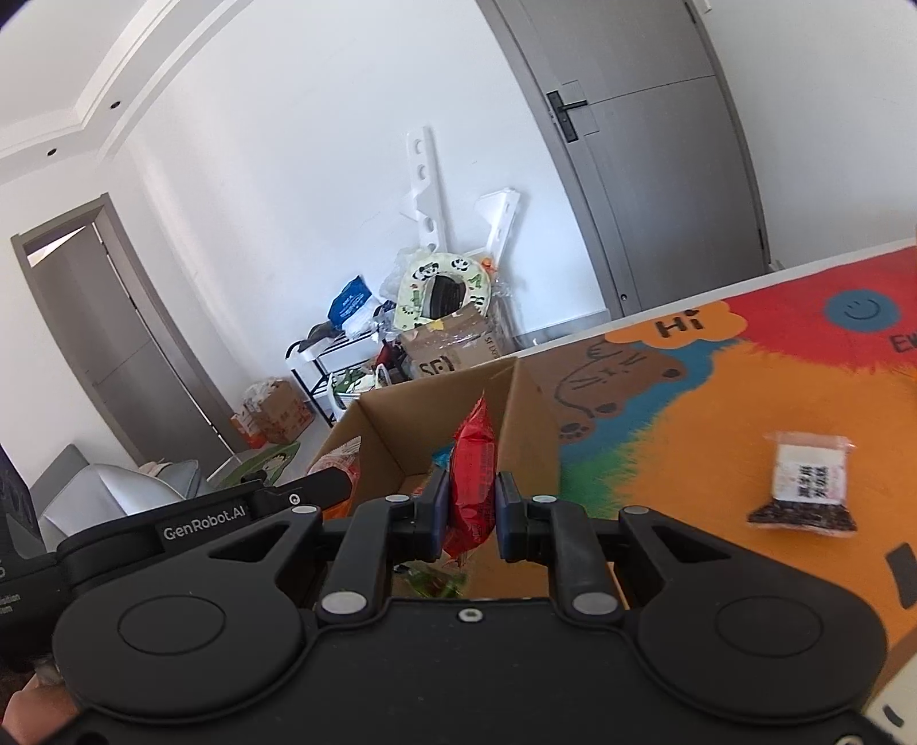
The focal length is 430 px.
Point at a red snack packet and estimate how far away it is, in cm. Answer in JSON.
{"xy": [474, 477], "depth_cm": 13.1}
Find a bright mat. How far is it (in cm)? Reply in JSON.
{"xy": [717, 401], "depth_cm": 31.8}
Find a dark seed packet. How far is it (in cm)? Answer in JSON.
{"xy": [806, 487], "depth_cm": 18.3}
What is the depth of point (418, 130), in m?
1.611
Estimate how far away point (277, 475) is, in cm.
212.0
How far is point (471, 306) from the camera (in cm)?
167.7
